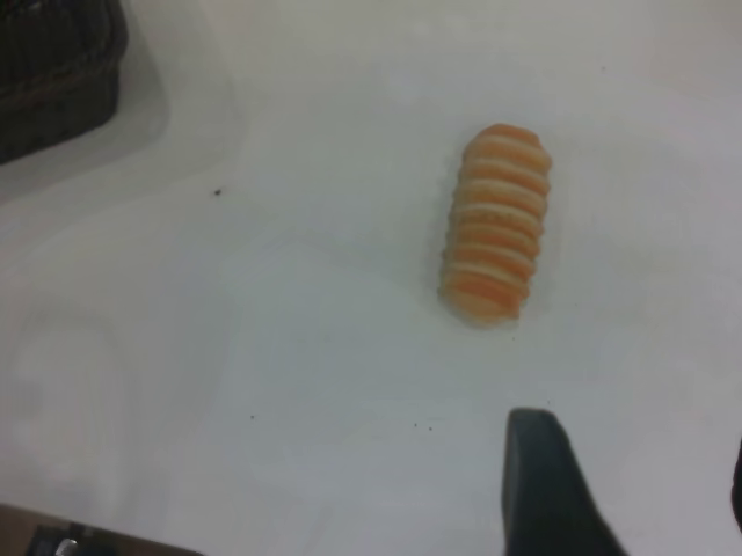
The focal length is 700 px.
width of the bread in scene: 6.5 centimeters
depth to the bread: 48.4 centimeters
